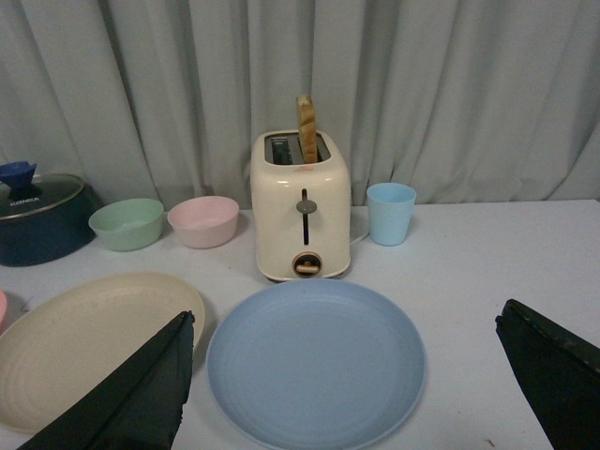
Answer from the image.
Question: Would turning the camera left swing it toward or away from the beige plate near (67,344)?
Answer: toward

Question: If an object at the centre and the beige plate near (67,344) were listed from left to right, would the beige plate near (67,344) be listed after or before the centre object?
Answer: before

